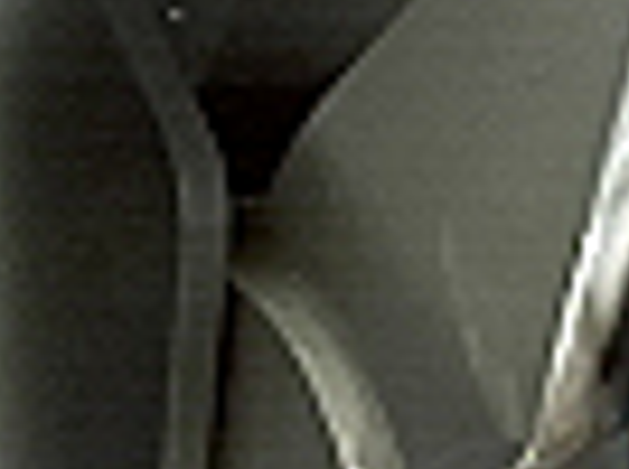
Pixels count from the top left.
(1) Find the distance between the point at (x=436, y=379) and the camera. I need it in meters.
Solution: 0.140
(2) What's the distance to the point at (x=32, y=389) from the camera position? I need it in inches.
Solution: 6.9
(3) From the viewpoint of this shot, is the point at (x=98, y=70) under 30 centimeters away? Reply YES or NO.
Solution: YES
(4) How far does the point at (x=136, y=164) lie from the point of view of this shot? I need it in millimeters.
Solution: 160
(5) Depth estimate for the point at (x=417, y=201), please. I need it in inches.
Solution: 5.6
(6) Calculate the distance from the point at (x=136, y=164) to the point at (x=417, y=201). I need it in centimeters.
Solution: 5.5
